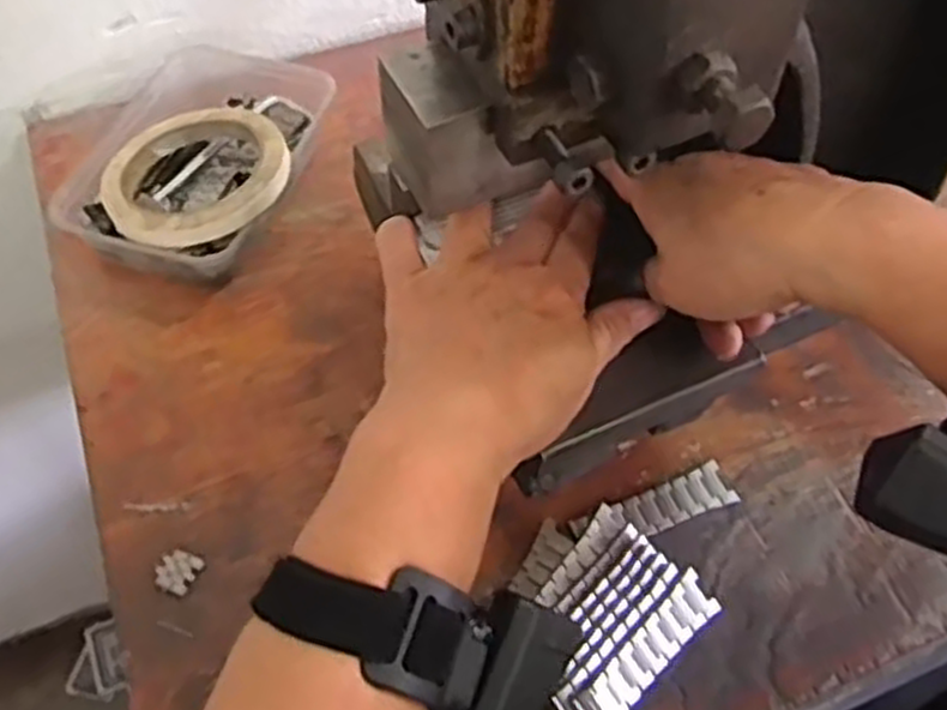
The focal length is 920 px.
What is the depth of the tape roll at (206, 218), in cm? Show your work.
Endpoints: (99, 177), (290, 177)
Real span ≈ 10.7 cm
Apparent span = 290 - 99 = 191 px
Depth = focal length * real span / apparent span = 920 * 10.7 / 191 = 51.5 cm
